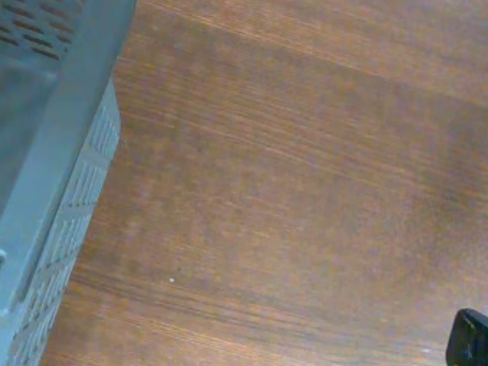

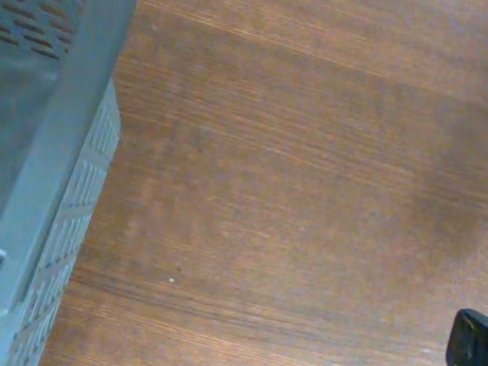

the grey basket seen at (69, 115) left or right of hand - Left
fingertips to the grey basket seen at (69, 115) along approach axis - 3.1 inches
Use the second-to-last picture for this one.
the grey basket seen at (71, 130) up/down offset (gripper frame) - Up: 0.6 inches
